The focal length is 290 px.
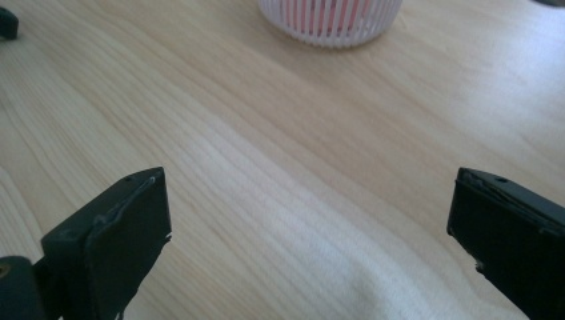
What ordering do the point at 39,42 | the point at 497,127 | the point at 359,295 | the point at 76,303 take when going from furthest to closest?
the point at 39,42 > the point at 497,127 > the point at 359,295 > the point at 76,303

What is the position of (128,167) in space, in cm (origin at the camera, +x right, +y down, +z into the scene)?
(-9.8, 0.5, 18.4)

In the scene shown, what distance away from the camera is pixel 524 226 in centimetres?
6.6

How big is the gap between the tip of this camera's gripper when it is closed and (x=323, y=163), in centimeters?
7.1

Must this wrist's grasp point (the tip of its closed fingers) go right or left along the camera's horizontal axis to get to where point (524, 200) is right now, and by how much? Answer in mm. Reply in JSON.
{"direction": "right", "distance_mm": 49}

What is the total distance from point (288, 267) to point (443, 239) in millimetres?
85

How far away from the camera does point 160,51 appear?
24.1 cm

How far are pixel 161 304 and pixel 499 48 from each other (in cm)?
29.8

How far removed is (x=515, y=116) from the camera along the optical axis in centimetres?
19.6

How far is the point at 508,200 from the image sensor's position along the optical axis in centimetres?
7.0

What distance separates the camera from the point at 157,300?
14.4cm

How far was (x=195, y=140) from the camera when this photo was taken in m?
0.19

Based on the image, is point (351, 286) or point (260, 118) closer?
point (351, 286)

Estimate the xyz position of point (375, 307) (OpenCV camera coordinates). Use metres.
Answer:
(0.045, 0.072, 0.140)

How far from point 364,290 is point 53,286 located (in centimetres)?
12.9

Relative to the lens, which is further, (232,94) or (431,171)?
(232,94)

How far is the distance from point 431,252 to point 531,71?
0.17m

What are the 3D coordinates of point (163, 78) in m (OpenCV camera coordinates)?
(-0.092, -0.063, 0.224)

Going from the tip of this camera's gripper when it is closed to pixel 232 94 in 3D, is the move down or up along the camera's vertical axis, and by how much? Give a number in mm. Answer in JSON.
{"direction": "up", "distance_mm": 55}

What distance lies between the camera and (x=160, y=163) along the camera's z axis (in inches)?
7.29

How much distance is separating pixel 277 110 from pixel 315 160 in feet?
0.16

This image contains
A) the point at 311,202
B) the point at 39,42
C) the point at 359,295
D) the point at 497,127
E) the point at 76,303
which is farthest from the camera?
the point at 39,42

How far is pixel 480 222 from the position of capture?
7.8 centimetres

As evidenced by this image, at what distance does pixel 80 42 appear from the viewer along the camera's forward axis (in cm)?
25.1

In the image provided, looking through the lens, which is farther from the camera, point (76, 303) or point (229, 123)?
point (229, 123)

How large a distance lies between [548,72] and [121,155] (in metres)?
0.31

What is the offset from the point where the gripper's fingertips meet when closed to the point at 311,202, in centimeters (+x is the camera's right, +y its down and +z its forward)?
(0.8, 1.8, 5.6)
